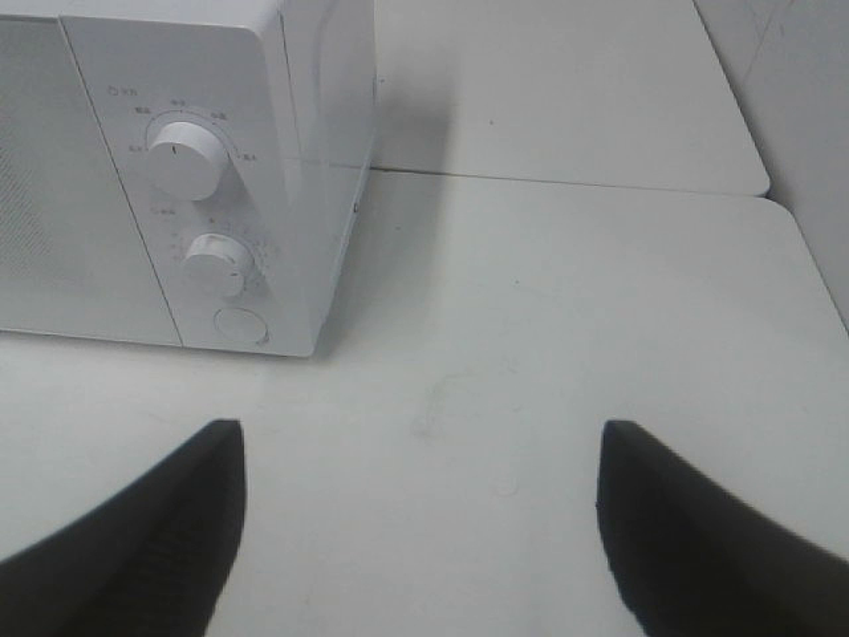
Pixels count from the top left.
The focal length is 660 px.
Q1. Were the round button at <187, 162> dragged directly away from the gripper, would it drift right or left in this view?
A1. Left.

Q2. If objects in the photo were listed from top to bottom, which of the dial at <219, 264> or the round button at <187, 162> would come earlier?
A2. The round button.

